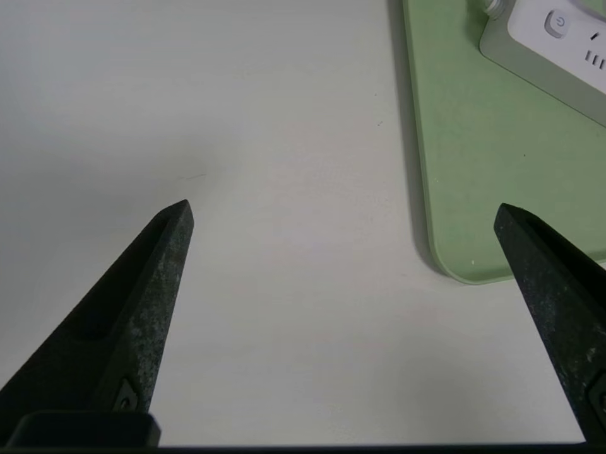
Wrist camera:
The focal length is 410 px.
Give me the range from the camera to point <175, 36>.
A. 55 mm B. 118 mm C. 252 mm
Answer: C
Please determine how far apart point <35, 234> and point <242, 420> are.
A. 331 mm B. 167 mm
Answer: B
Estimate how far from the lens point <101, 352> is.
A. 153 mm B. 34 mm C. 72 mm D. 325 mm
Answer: C
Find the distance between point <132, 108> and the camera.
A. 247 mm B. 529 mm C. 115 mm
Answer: A
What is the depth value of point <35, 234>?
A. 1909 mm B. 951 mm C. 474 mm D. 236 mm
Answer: D
